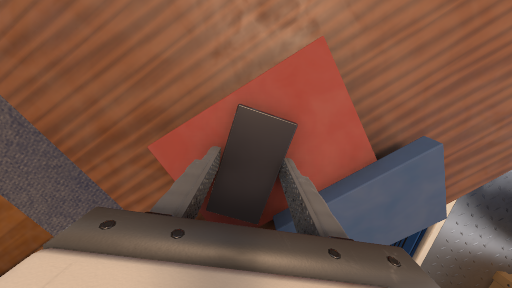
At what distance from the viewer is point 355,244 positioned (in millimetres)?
76

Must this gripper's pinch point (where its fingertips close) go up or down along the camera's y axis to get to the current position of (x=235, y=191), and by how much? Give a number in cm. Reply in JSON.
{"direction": "down", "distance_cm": 3.3}

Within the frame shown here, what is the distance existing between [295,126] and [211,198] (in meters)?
0.123

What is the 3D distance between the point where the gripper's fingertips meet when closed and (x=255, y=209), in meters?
0.057

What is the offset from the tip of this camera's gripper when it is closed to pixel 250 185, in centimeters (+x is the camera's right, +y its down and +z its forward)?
(0.0, 2.6, -0.3)

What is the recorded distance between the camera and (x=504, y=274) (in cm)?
51.0

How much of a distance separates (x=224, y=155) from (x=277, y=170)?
0.060 metres

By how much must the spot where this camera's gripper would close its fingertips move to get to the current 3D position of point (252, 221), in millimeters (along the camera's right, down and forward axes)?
(2, 72, 10)

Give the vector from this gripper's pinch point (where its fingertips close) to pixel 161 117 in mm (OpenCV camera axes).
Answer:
(-109, -53, 14)

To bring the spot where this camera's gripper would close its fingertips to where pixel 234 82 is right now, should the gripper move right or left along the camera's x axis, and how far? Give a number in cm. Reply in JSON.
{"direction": "left", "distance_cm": 1.9}

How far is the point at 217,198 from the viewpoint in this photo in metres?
0.208

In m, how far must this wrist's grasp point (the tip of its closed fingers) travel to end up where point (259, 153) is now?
0.019

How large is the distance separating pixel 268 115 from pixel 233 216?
0.125 m

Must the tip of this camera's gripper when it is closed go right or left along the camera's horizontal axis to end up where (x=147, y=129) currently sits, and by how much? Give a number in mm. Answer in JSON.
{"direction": "left", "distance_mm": 128}

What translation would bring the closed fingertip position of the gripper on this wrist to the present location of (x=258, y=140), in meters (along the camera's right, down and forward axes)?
(0.009, -0.024, -0.017)

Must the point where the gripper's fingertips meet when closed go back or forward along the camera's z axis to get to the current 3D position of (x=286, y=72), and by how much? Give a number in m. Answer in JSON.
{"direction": "back", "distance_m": 0.022}

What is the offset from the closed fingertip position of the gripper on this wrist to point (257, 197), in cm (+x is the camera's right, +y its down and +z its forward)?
(0.8, 4.1, 0.1)

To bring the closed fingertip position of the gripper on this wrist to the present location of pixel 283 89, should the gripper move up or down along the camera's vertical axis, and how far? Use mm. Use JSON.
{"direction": "up", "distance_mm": 77}

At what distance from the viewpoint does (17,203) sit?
71.3 centimetres

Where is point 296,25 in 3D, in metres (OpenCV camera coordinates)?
(0.044, -0.129, 0.198)
